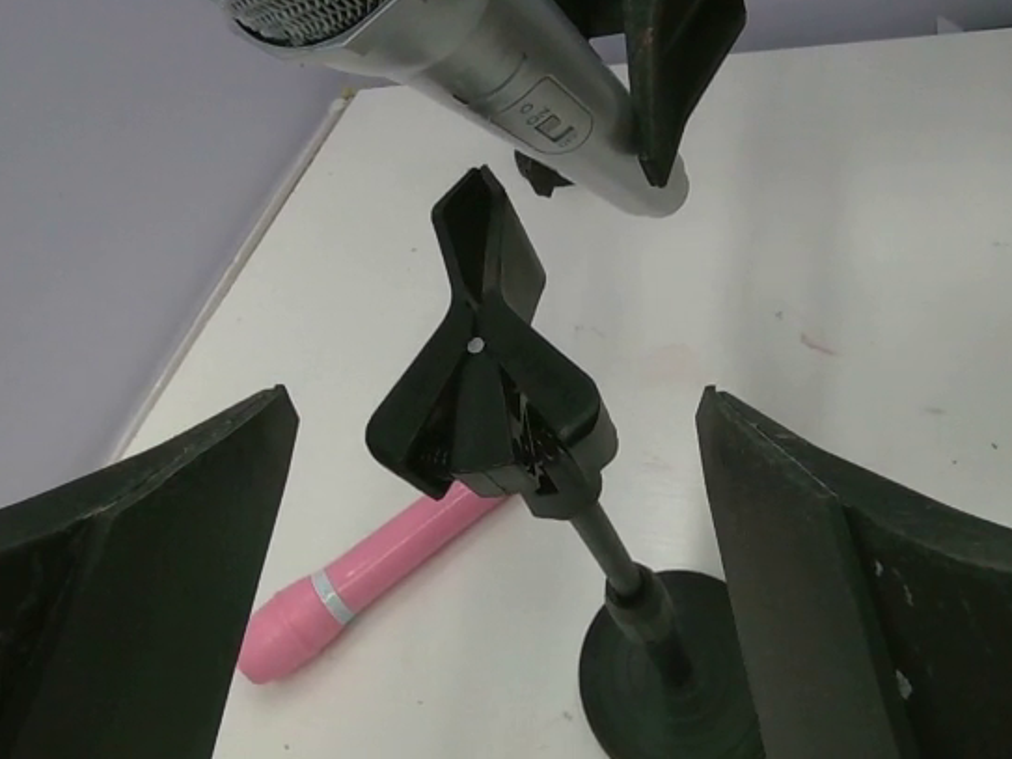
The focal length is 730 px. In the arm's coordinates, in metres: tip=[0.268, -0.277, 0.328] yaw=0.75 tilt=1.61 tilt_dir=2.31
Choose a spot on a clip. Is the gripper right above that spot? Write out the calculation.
Clip: pixel (485, 396)
Going straight down, the gripper lands at: (497, 418)
Offset right in the image ≈ -0.002 m
Offset up in the image ≈ 0.006 m
Image right, in the arm's axes = (cos(yaw), sin(yaw)) = (cos(0.75), sin(0.75)) = (0.732, 0.682)
Image up, in the arm's axes = (-sin(yaw), cos(yaw)) = (-0.682, 0.732)
Move = offset right × image right + offset up × image up = -0.002 × (0.732, 0.682) + 0.006 × (-0.682, 0.732) = (-0.006, 0.003) m
New position = tip + move = (0.268, -0.277) + (-0.006, 0.003) = (0.262, -0.274) m
Length of the move = √((-0.006)² + 0.003²) = 0.007 m
Lined up (within 0.02 m)? 0.007 < 0.02, so yes
